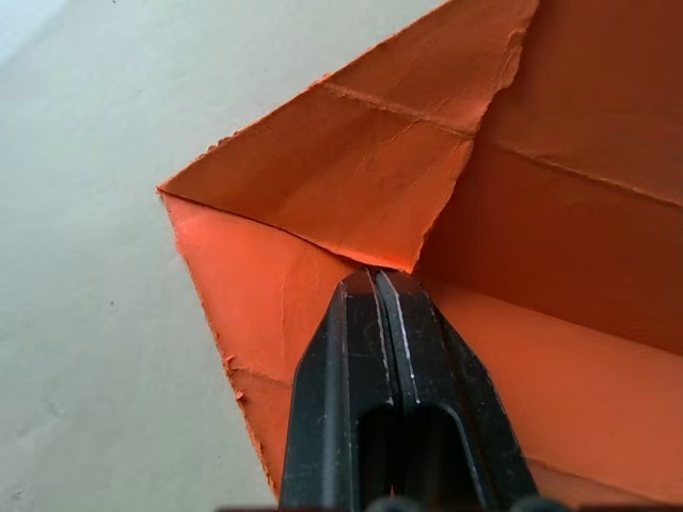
Depth reading at the point at (36, 486)? Report lengths in mm.
81 millimeters
What's the z-distance of the point at (125, 424) from the camera? Report lengths in mm.
87 millimeters
The point at (228, 75) vs the point at (215, 267): is the first one nearer the camera? Answer yes or no.
no
Say whether the point at (334, 228) is located less than 200 millimeters from the camera that shot this. Answer yes or no.
yes
How far does the point at (428, 126) lie from the point of view of this shot? Report lengths in mm.
99 millimeters
What's the distance to the point at (41, 365) from the camera position? Report lengths in mm.
91 millimeters
